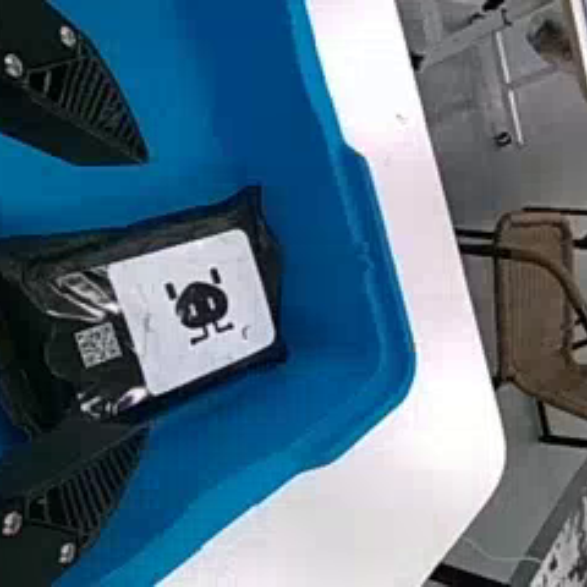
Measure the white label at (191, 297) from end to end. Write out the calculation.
Physical size ≈ 5.3 cm
Edge pixels: (175, 248), (216, 369)
Size in the image = √((216 − 175)² + (369 − 248)²) = 128 px
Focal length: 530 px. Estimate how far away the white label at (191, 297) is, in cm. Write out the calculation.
Depth = focal length × physical size ÷ size in the image = 530 × 5.3 ÷ 128 = 21.9 cm
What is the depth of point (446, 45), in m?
1.121
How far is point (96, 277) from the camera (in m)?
0.193
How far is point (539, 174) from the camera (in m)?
2.403
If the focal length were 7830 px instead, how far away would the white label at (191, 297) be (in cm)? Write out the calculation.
Depth = focal length × physical size ÷ size in the image = 7830 × 5.3 ÷ 128 = 324.2 cm
